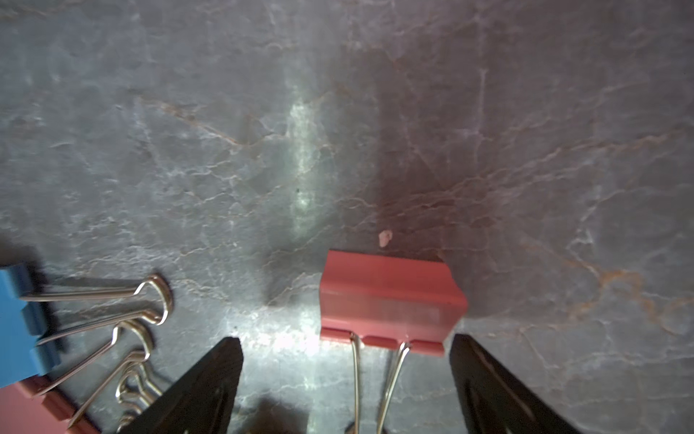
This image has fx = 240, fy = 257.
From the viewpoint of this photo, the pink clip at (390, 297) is 9cm away.
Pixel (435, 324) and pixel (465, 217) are 4cm apart.
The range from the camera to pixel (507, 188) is 10cm.
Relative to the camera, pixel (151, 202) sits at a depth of 11cm.
